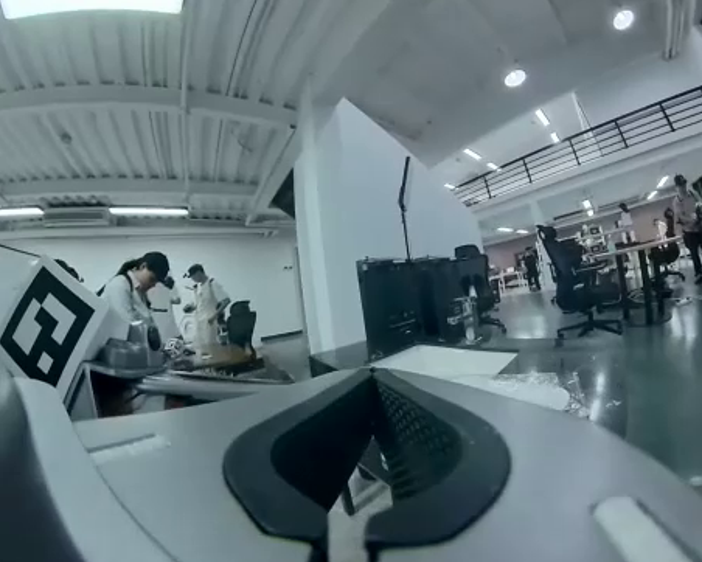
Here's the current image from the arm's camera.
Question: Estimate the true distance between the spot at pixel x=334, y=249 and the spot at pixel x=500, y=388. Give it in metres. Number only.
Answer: 1.29

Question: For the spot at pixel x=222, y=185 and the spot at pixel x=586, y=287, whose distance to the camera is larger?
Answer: spot at pixel x=222, y=185

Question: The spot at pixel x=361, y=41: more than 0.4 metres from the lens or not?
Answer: Yes

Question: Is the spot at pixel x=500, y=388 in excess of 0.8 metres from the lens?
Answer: No

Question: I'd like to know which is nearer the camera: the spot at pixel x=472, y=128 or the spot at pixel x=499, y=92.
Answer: spot at pixel x=499, y=92

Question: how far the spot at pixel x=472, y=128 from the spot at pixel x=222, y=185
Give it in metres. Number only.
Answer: 6.68

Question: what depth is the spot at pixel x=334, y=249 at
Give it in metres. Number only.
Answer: 1.53

